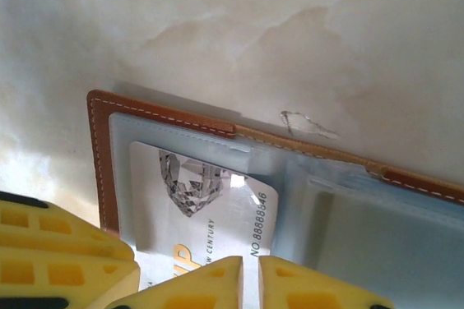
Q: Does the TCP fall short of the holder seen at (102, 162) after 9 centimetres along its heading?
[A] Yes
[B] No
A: [B] No
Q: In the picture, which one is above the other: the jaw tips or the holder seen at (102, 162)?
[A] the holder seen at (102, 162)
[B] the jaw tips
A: [A] the holder seen at (102, 162)
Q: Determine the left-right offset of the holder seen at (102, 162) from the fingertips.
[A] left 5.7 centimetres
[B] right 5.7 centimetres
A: [A] left 5.7 centimetres
